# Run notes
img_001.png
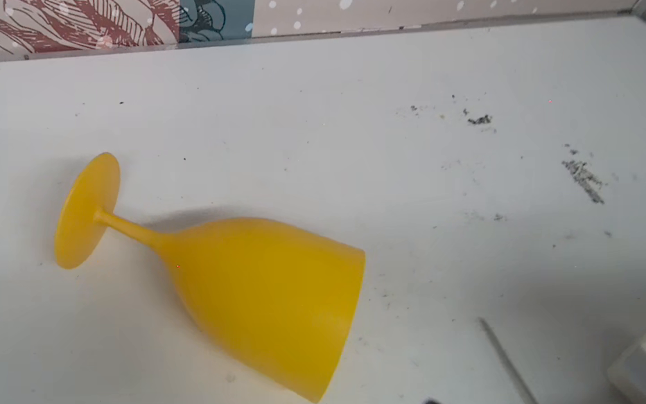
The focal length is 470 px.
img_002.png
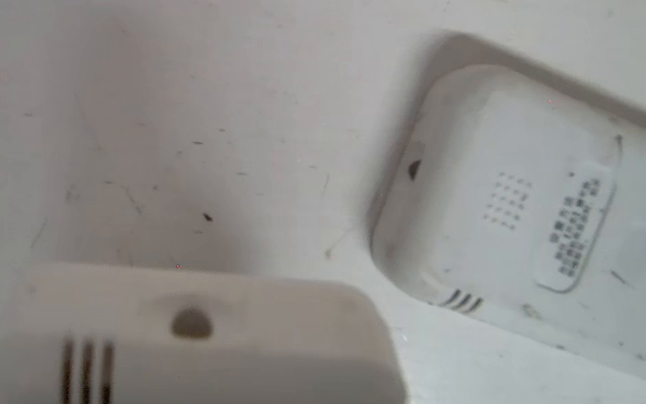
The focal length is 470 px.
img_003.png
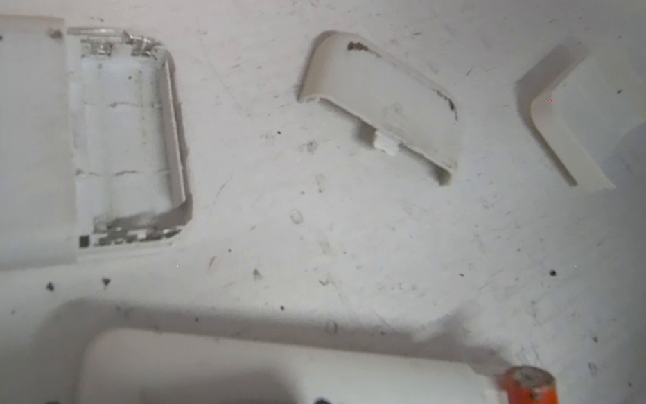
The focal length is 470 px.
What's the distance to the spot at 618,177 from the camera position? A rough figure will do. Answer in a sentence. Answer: It's roughly 0.22 meters from the lens.
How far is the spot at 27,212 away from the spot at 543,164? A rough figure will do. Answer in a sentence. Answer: The distance is about 0.17 meters.
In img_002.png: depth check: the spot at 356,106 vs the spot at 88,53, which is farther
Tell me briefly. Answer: Probably the spot at 356,106.
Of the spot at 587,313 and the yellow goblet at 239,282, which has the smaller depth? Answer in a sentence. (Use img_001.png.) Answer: I'd say the yellow goblet at 239,282.
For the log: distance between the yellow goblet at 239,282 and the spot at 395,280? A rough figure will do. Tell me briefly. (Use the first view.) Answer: approx 0.15 meters
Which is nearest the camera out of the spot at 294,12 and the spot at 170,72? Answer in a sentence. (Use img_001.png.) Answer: The spot at 170,72 is the nearer one.
